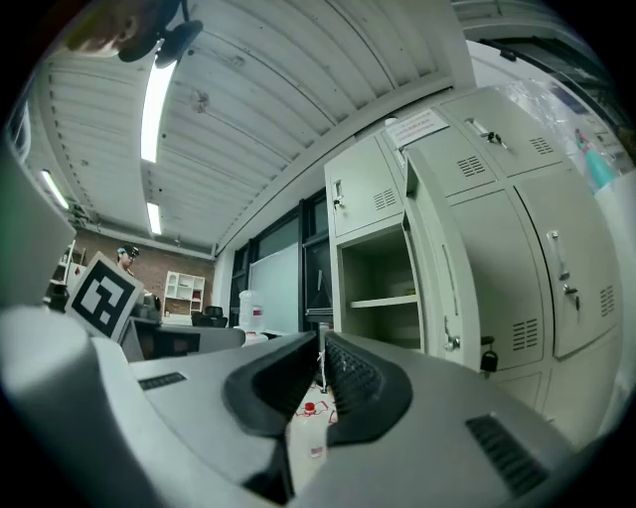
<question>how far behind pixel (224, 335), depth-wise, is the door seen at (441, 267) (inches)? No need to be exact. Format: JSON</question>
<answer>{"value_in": 2}</answer>
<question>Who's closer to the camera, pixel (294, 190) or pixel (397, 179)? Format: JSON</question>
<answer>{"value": "pixel (397, 179)"}</answer>
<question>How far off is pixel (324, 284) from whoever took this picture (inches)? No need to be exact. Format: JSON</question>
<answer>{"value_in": 69}</answer>
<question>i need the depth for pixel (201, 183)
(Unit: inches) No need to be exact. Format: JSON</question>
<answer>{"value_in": 73}</answer>
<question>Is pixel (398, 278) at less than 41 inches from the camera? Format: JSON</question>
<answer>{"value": true}</answer>
